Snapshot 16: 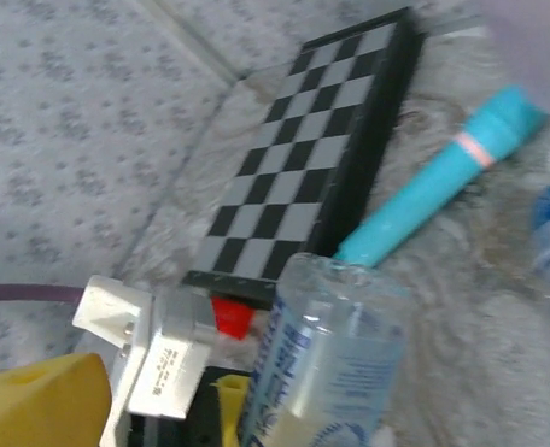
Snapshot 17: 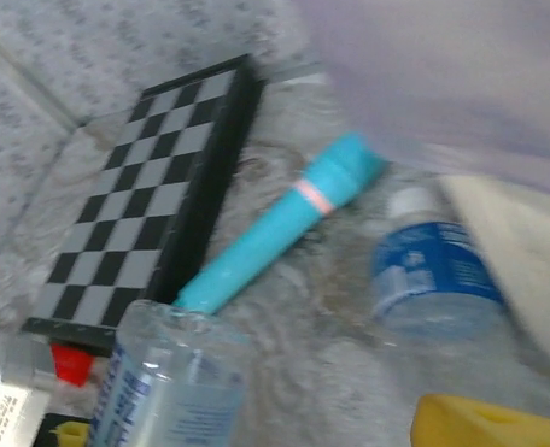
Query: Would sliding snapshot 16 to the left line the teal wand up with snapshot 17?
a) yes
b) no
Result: a) yes
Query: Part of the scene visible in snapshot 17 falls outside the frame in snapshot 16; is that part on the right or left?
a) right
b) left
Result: a) right
